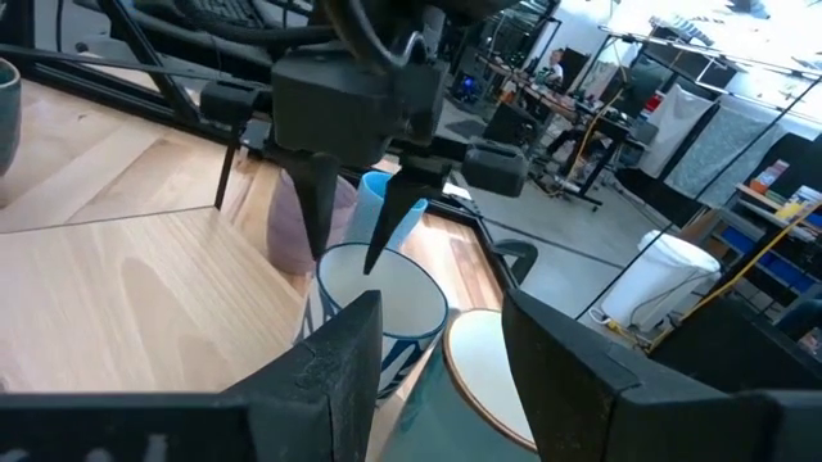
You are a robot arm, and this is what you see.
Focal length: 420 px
The physical length of the white bin comes to roughly 666 mm.
The camera is separated from the white bin by 2379 mm.
Between the blue mug at (375, 179) and the white blue-rimmed mug at (415, 303), the object deeper in the scene is the blue mug.
Taking depth into account, the blue mug at (375, 179) and the white blue-rimmed mug at (415, 303) are 308 mm apart.
